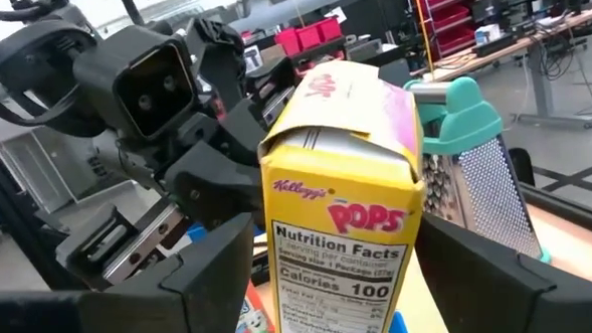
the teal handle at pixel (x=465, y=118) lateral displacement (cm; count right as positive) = +16
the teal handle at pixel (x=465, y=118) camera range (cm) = 33
